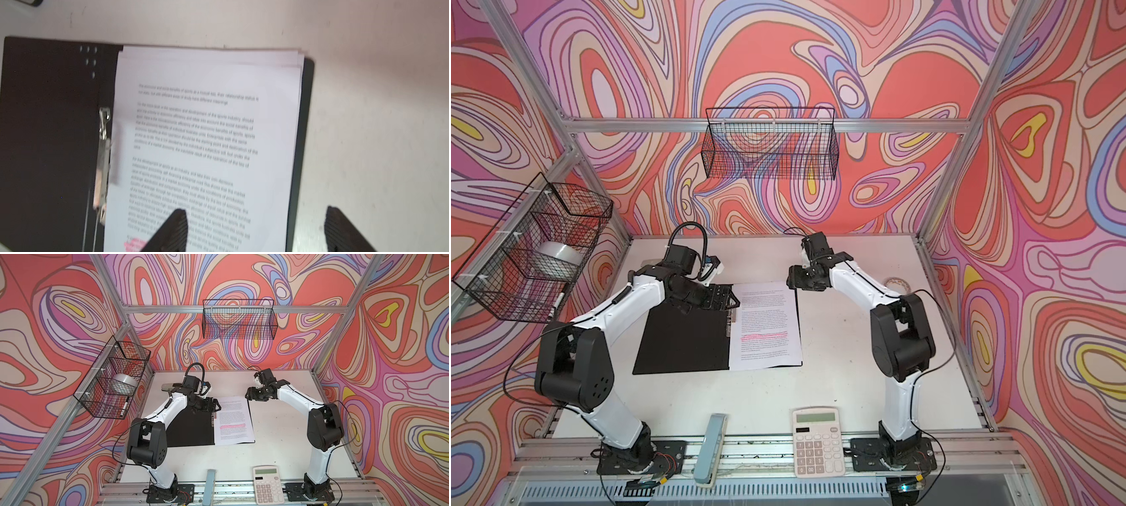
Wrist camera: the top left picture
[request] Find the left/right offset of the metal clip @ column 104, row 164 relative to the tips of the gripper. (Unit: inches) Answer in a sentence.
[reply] Taken left-right from the claw, the metal clip @ column 104, row 164 is located 6.9 inches left.
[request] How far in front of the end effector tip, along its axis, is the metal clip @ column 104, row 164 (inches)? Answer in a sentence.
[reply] Along where the gripper points, the separation between its tips and the metal clip @ column 104, row 164 is 5.6 inches.
